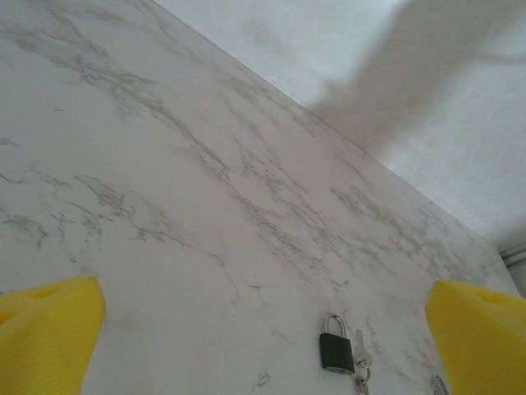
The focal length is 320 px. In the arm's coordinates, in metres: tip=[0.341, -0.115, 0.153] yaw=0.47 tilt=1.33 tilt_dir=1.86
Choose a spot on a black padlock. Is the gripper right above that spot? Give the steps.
Black padlock: at (335, 352)
Where the gripper would land: (116, 388)
Offset right in the image ~ 0.167 m
Offset up in the image ~ 0.049 m
Image right, in the arm's axes = (cos(yaw), sin(yaw)) = (cos(0.47), sin(0.47)) = (0.892, 0.453)
Image up, in the arm's axes = (-sin(yaw), cos(yaw)) = (-0.453, 0.892)
Move = offset right * image right + offset up * image up = 0.167 * (0.892, 0.453) + 0.049 * (-0.453, 0.892) = (0.127, 0.119) m
Goal = tip + move = (0.341, -0.115) + (0.127, 0.119) = (0.468, 0.004) m
Length of the move = sqrt(0.127**2 + 0.119**2) = 0.174 m
Lined up (within 0.02 m)? 0.174 >= 0.02, so no
